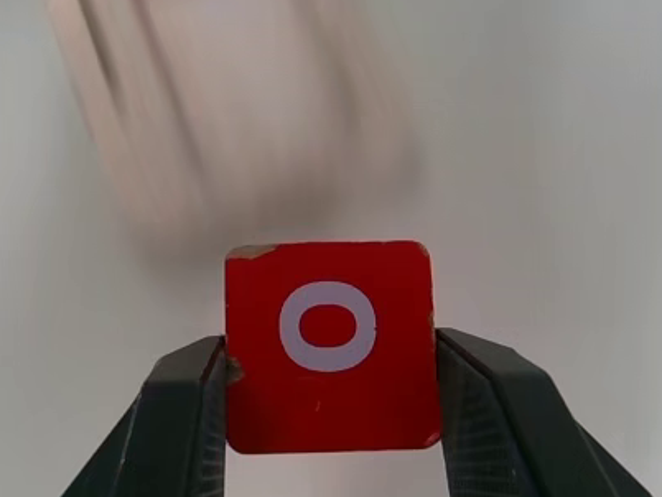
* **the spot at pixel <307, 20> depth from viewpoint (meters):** 0.155
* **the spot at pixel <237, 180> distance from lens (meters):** 0.144
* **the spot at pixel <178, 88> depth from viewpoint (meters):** 0.152
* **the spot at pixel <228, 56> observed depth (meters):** 0.152
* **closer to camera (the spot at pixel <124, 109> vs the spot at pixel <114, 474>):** spot at pixel <114, 474>
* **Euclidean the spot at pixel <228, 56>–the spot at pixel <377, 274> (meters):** 0.078
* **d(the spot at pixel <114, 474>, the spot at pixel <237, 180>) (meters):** 0.090
